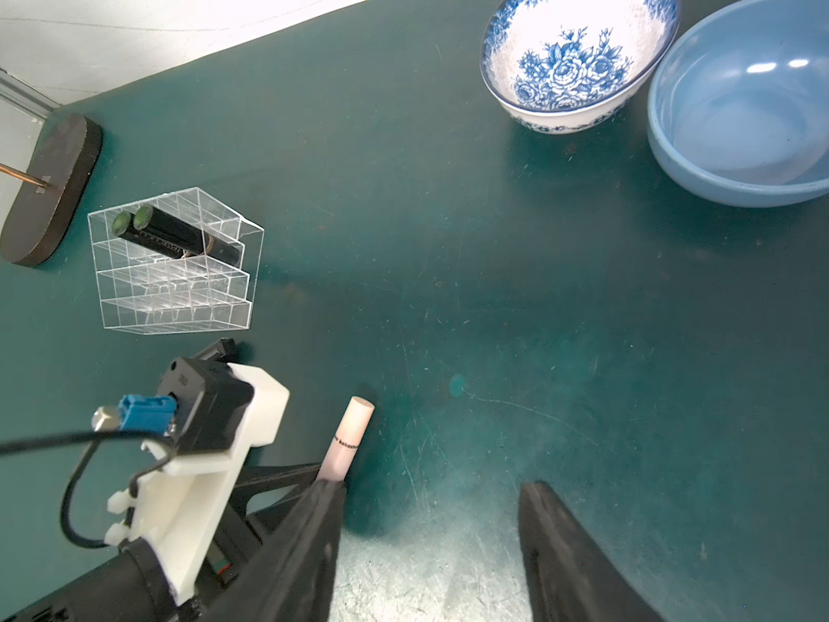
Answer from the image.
in this photo, which way does the blue-and-white bowl @ (571, 55) have to slide to end up at the plain blue bowl @ (779, 92): right or left?
A) left B) right
Answer: B
Moving 100 mm along the pointing direction, do the gripper's fingertips overshoot the blue-and-white bowl @ (571, 55)?
A) No B) Yes
Answer: A
